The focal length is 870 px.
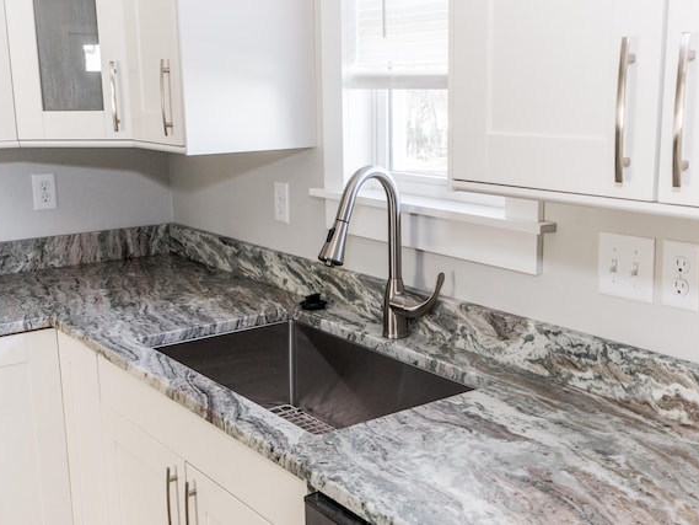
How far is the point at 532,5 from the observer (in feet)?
4.03

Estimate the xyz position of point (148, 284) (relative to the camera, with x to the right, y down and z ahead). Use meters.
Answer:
(-0.58, 0.06, 2.49)

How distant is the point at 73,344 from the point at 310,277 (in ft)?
2.02

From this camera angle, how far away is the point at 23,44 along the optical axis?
7.55ft

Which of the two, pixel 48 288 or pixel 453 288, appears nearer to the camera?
pixel 453 288

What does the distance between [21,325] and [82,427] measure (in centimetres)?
30

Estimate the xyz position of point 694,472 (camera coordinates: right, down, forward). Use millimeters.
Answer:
(501, 305, 1254)

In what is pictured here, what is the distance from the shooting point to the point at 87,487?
219 centimetres

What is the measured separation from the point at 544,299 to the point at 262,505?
0.65 m

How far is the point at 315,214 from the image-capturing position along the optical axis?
2.27 meters

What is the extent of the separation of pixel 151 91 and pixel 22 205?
776mm

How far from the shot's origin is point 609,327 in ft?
5.06

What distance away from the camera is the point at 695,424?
140 cm

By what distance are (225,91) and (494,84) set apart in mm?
907

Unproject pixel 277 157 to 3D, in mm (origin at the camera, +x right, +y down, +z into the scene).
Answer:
(-199, -287, 2386)

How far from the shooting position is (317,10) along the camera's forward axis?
7.04ft

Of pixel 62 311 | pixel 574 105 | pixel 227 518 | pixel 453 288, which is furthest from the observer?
pixel 62 311

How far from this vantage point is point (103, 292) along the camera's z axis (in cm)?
241

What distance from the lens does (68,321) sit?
2123mm

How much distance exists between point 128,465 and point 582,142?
1307mm

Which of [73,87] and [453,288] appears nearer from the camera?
[453,288]

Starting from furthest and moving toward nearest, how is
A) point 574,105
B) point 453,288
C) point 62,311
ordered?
1. point 62,311
2. point 453,288
3. point 574,105

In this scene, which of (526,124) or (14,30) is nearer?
(526,124)
